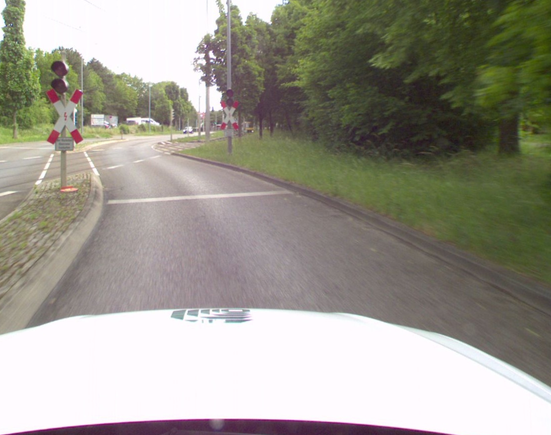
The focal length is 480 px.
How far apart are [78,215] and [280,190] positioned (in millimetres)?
4893

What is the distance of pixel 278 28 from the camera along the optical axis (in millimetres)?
36662

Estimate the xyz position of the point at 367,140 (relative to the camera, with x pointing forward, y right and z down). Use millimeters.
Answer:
(19819, 3525, -3088)

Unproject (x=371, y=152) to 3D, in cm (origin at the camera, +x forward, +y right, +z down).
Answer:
(1830, 340, -244)

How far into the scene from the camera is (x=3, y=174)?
14956 millimetres

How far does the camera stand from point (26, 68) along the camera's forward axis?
114 feet

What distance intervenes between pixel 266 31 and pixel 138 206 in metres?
29.5

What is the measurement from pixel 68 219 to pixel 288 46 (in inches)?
1382

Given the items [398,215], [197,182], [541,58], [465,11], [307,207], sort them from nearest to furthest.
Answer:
[541,58], [398,215], [307,207], [465,11], [197,182]

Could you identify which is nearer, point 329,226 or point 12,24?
point 329,226

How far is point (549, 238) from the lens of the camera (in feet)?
17.5

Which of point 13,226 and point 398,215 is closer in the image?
point 13,226

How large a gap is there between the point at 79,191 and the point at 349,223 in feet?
19.0

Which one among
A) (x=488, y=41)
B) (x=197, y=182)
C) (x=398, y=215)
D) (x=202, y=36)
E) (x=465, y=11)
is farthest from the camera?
(x=202, y=36)

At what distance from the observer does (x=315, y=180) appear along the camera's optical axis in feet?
36.3

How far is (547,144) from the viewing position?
4.70 meters

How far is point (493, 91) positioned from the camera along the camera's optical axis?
484 centimetres

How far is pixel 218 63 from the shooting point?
26494 mm

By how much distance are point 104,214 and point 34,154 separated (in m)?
18.5

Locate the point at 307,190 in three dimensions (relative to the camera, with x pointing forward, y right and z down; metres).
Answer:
(10.60, 0.62, -0.60)

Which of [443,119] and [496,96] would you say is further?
[443,119]

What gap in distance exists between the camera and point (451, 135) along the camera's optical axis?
654 inches

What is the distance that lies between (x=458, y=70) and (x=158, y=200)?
21.7 feet
